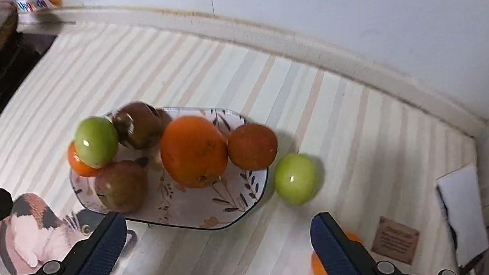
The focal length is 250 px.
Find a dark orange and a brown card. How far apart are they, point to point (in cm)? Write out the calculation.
Dark orange: pixel (252, 145), depth ≈ 26.2 cm
Brown card: pixel (395, 240), depth ≈ 25.5 cm
Gap across the image ≈ 23.2 cm
Depth gap = 26.2 − 25.5 = 0.7 cm
Distance = √(gap across the image² + depth gap²) = √(23.2² + 0.7²) = 23.2 cm
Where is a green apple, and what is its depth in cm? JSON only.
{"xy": [96, 140], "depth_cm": 26.2}
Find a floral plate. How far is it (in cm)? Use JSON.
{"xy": [187, 216], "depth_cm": 29.1}
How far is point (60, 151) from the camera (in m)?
0.377
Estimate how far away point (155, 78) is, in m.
0.415
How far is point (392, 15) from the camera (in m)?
0.245
